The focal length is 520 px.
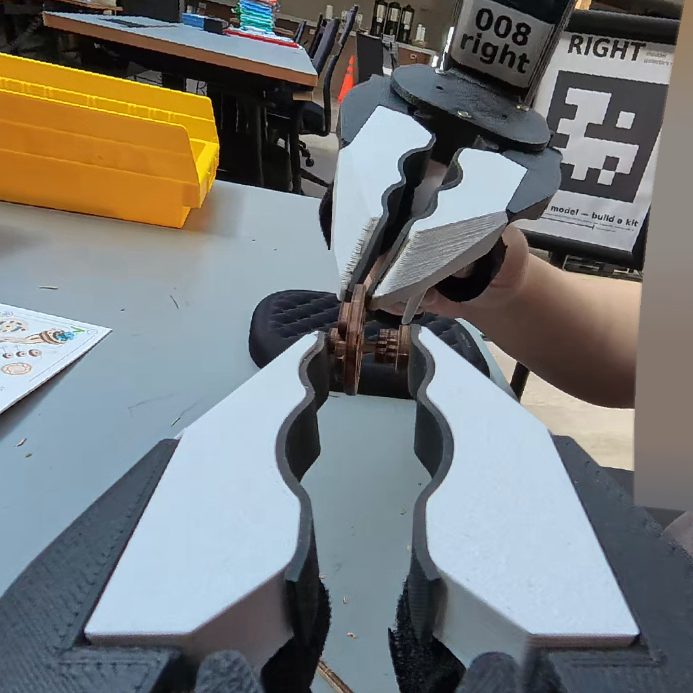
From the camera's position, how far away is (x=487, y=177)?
191 millimetres

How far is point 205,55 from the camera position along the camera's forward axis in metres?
1.595

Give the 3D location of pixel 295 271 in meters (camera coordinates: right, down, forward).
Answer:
(-0.046, -0.072, 0.531)

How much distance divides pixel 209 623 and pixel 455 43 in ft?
0.836

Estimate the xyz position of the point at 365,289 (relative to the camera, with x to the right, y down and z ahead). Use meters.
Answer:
(0.006, -0.015, 0.147)

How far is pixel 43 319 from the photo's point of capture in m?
0.370

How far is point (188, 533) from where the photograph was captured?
3.02 inches

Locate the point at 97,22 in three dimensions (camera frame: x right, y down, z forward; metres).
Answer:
(-0.706, -0.929, 1.630)

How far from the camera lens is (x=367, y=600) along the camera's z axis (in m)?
0.225

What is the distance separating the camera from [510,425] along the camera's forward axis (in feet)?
0.312

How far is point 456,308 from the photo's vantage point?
11.90 inches

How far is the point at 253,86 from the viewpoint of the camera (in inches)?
69.49

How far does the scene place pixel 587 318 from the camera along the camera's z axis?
333 millimetres
